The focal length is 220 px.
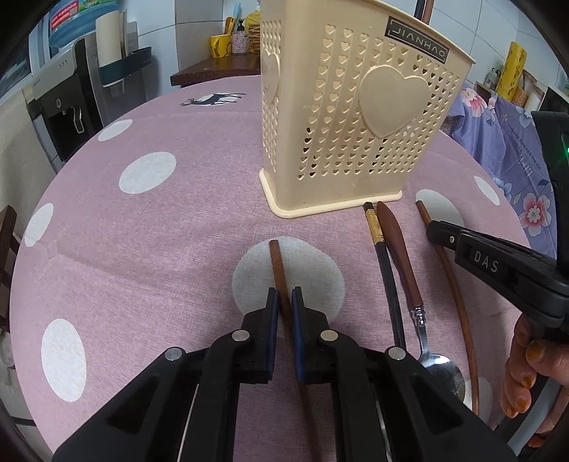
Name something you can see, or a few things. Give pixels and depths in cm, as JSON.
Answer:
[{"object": "spoon", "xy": [409, 277], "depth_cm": 13.6}, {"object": "cream utensil basket", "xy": [356, 142], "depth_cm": 12.2}, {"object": "pink dotted worktop", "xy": [142, 231], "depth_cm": 14.8}]

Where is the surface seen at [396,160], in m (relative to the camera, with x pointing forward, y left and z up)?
(0.146, -0.087, 0.061)

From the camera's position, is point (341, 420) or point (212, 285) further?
point (212, 285)

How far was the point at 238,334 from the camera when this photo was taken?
7.6 cm

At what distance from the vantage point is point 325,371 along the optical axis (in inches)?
2.45

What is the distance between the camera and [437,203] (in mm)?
197

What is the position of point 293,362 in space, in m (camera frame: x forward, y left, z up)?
(0.108, -0.005, -0.069)

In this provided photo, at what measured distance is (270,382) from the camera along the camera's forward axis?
0.330 feet

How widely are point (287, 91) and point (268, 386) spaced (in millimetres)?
153

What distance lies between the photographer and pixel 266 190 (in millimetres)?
175

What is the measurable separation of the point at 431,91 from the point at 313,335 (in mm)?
156

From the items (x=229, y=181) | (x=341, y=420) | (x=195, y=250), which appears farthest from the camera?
(x=229, y=181)

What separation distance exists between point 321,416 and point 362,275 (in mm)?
96

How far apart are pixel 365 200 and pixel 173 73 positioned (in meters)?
0.758

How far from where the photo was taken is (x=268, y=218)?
164 mm

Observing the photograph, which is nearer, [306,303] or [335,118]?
[335,118]

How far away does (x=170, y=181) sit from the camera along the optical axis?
181 millimetres

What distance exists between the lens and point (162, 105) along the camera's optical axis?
298mm
